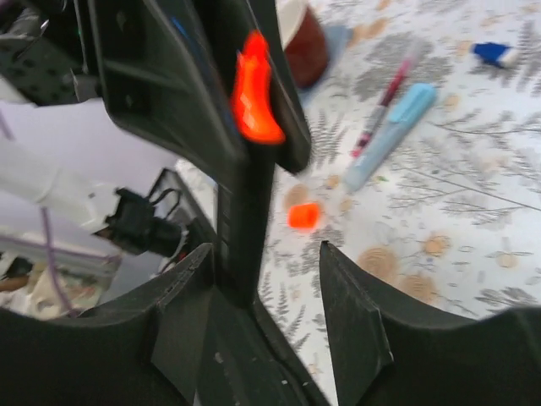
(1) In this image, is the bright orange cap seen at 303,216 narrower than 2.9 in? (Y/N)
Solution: Y
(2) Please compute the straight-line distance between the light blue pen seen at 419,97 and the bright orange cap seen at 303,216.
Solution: 16.1 cm
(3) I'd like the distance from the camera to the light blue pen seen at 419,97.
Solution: 30.0 cm
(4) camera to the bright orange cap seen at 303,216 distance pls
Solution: 36.1 cm
